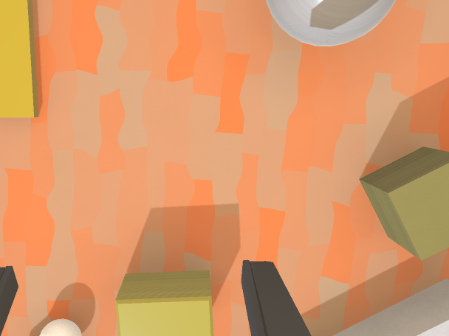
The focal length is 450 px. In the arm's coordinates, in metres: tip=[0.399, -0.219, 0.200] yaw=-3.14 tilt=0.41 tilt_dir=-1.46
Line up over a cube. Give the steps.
Cube: at (427, 200)
Going straight down, the gripper lands at: (158, 191)
Error right in the picture ≈ 0.122 m
Error up in the picture ≈ 0.002 m
Picture right, in the arm's axes = (cos(yaw), sin(yaw)) = (cos(-3.14), sin(-3.14)) = (-1.000, -0.002)
Picture up, in the arm's axes = (-sin(yaw), cos(yaw)) = (0.002, -1.000)
Move = error right × picture right + error up × picture up = 0.122 × (-1.000, -0.002) + 0.002 × (0.002, -1.000) = (-0.122, -0.002) m
Goal = tip + move = (0.399, -0.219) + (-0.122, -0.002) = (0.277, -0.221) m
Distance to move = √((-0.122)² + (-0.002)²) = 0.122 m
Already lined up (within 0.02 m)? 0.122 ≥ 0.02, so no
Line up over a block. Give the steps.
Block: at (164, 309)
Going straight down, the gripper lands at: (158, 191)
Error right in the picture ≈ 0.004 m
Error up in the picture ≈ -0.050 m
Picture right, in the arm's axes = (cos(yaw), sin(yaw)) = (cos(-3.14), sin(-3.14)) = (-1.000, -0.002)
Picture up, in the arm's axes = (-sin(yaw), cos(yaw)) = (0.002, -1.000)
Move = error right × picture right + error up × picture up = 0.004 × (-1.000, -0.002) + (-0.050) × (0.002, -1.000) = (-0.004, 0.050) m
Goal = tip + move = (0.399, -0.219) + (-0.004, 0.050) = (0.395, -0.169) m
Distance to move = √((-0.004)² + 0.050²) = 0.050 m
Already lined up (within 0.02 m)? 0.050 ≥ 0.02, so no
